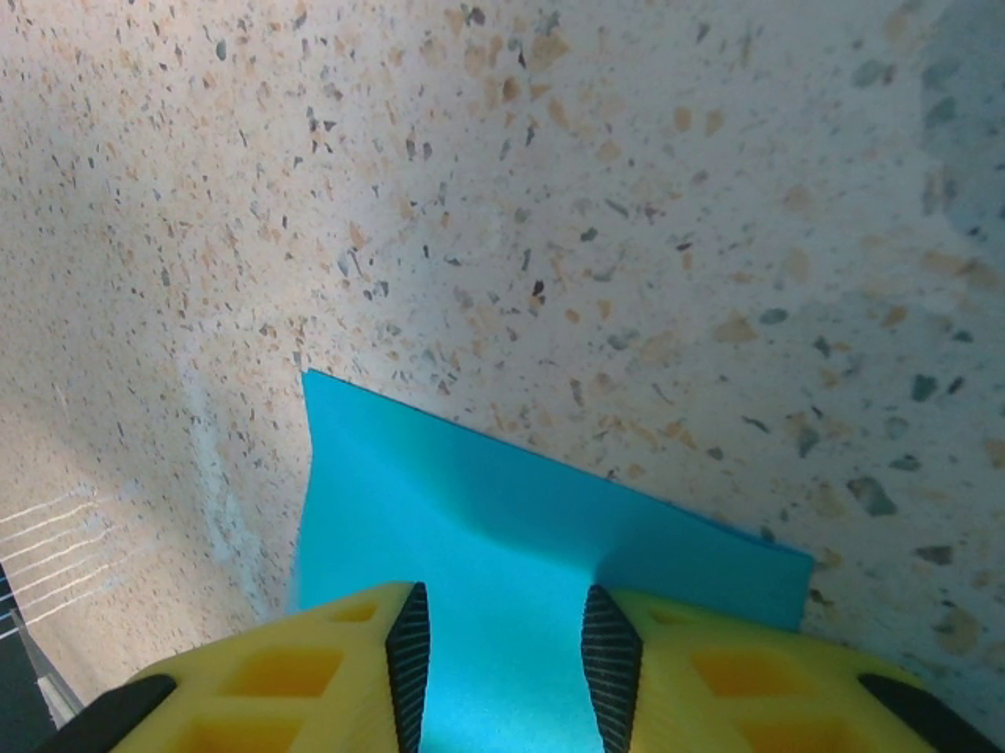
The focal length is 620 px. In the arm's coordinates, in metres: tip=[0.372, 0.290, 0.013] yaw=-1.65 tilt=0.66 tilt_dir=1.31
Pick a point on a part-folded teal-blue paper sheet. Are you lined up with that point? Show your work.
Part-folded teal-blue paper sheet: at (507, 532)
Going straight down, the gripper lands at: (536, 590)
Offset right in the picture ≈ -0.006 m
Offset up in the picture ≈ 0.009 m
Picture right, in the arm's axes = (cos(yaw), sin(yaw)) = (cos(-1.65), sin(-1.65)) = (-0.079, -0.997)
Picture up, in the arm's axes = (-sin(yaw), cos(yaw)) = (0.997, -0.079)
Move = offset right * picture right + offset up * picture up = -0.006 * (-0.079, -0.997) + 0.009 * (0.997, -0.079) = (0.009, 0.005) m
Target = tip + move = (0.372, 0.290) + (0.009, 0.005) = (0.381, 0.295) m
Distance to move = sqrt(0.009^2 + 0.005^2) = 0.010 m
Lined up (within 0.02 m)? 0.010 < 0.02, so yes
